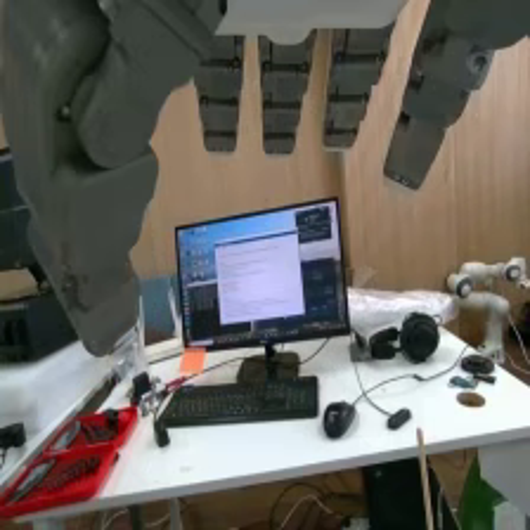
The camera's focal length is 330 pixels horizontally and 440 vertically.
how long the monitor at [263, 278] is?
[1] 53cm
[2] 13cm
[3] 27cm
[1]
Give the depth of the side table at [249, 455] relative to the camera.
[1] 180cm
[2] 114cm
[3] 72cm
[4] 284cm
[3]
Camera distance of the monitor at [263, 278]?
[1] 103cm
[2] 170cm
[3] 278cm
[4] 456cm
[1]
